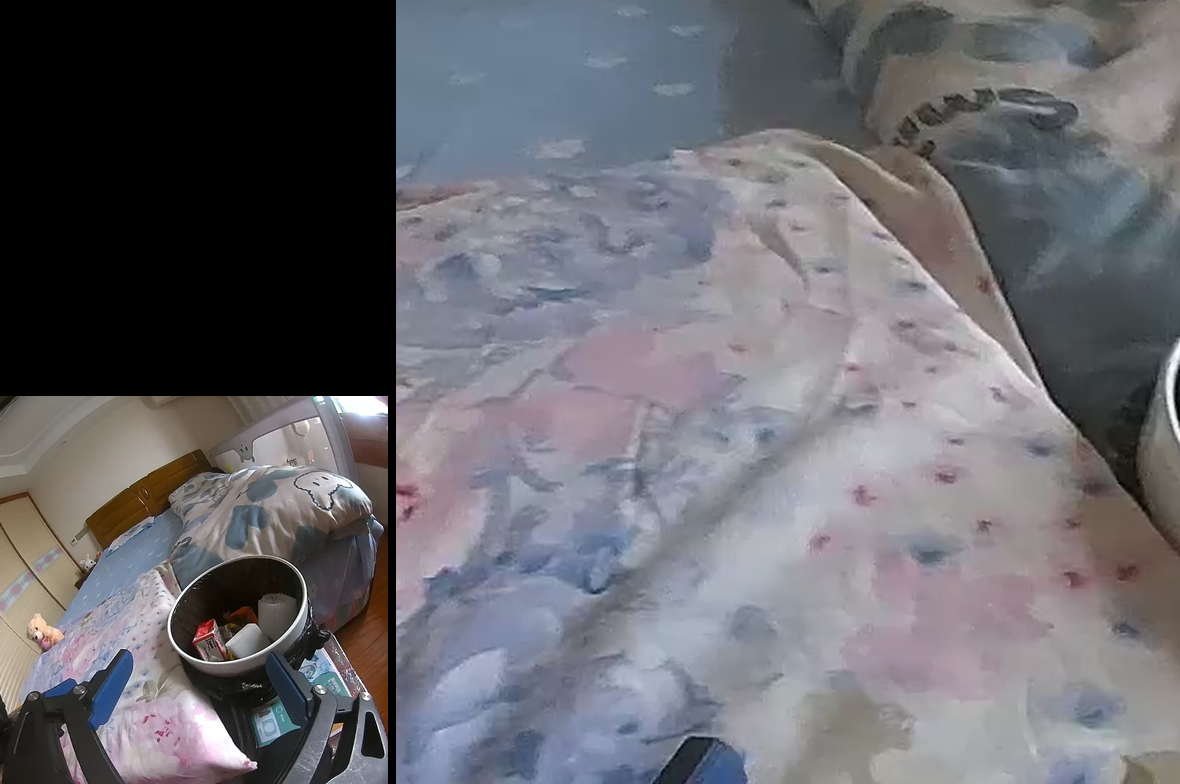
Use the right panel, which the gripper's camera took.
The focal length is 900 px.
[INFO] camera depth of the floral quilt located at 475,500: 26.7 cm
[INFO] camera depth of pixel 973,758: 18.9 cm
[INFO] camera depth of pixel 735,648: 21.9 cm
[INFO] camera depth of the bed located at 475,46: 100.3 cm
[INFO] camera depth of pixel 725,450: 27.9 cm
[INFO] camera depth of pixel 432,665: 21.7 cm
